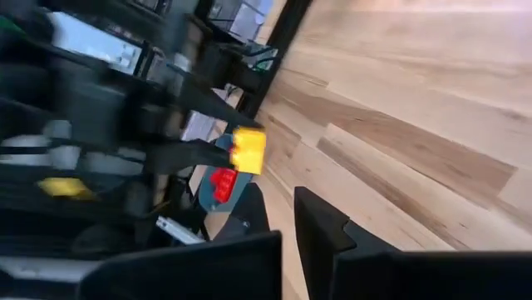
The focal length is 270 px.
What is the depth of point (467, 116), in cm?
26.8
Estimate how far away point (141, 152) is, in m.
0.231
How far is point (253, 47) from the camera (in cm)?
62.2
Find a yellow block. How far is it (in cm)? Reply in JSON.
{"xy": [248, 137], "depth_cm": 23.1}
